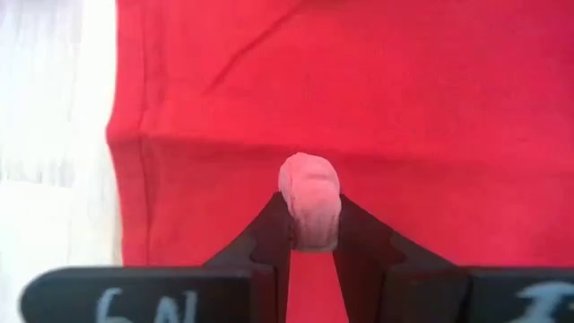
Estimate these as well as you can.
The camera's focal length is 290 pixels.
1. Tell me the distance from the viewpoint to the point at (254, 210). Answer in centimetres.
about 14 cm
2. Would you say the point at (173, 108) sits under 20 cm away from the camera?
yes
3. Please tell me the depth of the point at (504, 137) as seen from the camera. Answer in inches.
about 5 in
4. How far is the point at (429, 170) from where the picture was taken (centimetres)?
about 13 cm
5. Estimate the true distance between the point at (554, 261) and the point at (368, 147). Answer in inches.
about 4 in
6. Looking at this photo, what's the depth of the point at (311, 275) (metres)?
about 0.14 m
